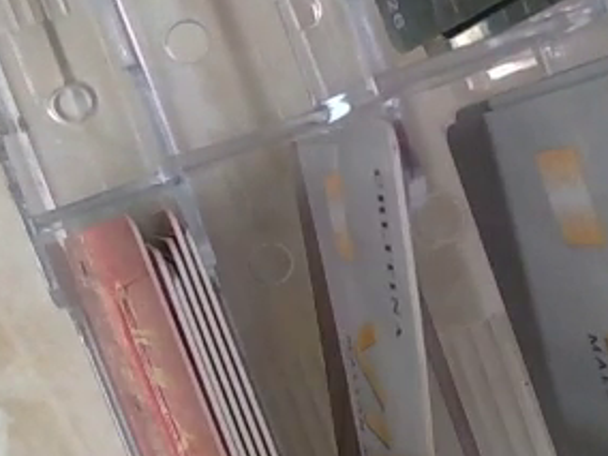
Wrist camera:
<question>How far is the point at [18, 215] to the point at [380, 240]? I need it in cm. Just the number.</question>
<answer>8</answer>
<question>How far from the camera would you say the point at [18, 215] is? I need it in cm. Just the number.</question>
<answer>16</answer>
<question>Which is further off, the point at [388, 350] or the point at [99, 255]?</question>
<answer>point at [99, 255]</answer>
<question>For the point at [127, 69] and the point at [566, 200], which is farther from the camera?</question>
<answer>point at [127, 69]</answer>
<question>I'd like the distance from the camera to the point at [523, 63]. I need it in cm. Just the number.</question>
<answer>16</answer>
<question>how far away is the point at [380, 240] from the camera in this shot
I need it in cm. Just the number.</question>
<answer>10</answer>
